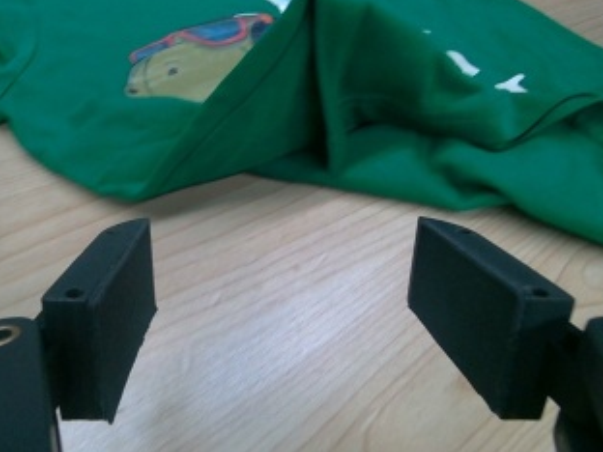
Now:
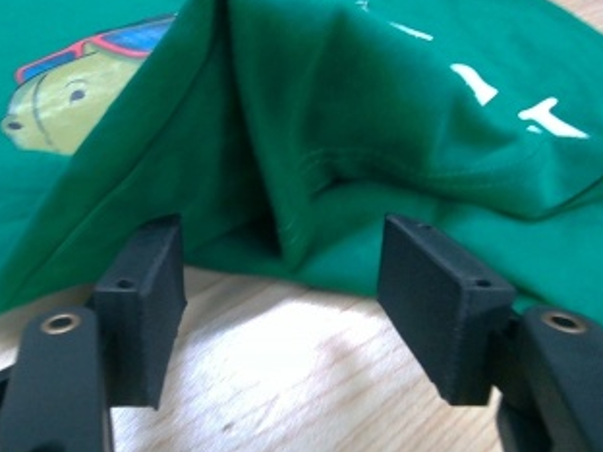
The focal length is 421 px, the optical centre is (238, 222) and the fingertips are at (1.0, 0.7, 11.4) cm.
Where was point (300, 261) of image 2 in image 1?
[339, 172]
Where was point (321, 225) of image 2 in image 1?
[352, 149]
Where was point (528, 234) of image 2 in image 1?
[494, 159]
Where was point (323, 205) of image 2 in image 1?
[354, 139]
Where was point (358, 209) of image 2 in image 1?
[376, 141]
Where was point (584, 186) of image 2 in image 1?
[531, 124]
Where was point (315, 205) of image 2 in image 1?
[349, 139]
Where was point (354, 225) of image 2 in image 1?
[373, 151]
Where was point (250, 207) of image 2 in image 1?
[303, 136]
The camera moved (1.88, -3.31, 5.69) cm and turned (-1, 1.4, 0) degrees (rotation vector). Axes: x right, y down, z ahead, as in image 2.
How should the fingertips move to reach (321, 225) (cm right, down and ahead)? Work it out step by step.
In image 1: (352, 149)
Lens distortion: small
Corrected for the turn = (352, 149) rotated by (1, -1.4, 0) degrees = (341, 142)
Parallax in y = 142 - 225 = -83 px
Pixels from centre = 142 - 222 = -80 px
Depth = (focal length * move down - pixels from centre * move ahead) / parallax = (421 * (-3.31) - (-80) * 5.69) / (-83) = (-1393.51 - (-455.2)) / (-83) = -938.31 / (-83) = 11.3 cm
Right of the camera = (x - centre x) * depth / focal length = (321 - 238) * 11.3 / 421 = 2.2 cm
Down from the camera = (y - centre y) * depth / focal length = (225 - 222) * 11.3 / 421 = 0.1 cm
Offset = (right, down, depth) - fingertips = (2.2, 0.1, 11.3) - (1.0, 0.7, 11.4) = (1.2, -0.6, -0.1) cm
Between the fingers? yes
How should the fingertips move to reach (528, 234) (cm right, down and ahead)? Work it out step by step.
In image 1: (494, 159)
Lens distortion: small
Corrected for the turn = (494, 159) rotated by (1, -1.4, 0) degrees = (481, 152)
Parallax in y = 152 - 234 = -82 px
Pixels from centre = 152 - 222 = -70 px
Depth = (focal length * move down - pixels from centre * move ahead) / parallax = (421 * (-3.31) - (-70) * 5.69) / (-82) = (-1393.51 - (-398.3)) / (-82) = -995.21 / (-82) = 12.1 cm
Right of the camera = (x - centre x) * depth / focal length = (528 - 238) * 12.1 / 421 = 8.3 cm
Down from the camera = (y - centre y) * depth / focal length = (234 - 222) * 12.1 / 421 = 0.3 cm
Offset = (right, down, depth) - fingertips = (8.3, 0.3, 12.1) - (1.0, 0.7, 11.4) = (7.3, -0.4, 0.7) cm
Between the fingers? no
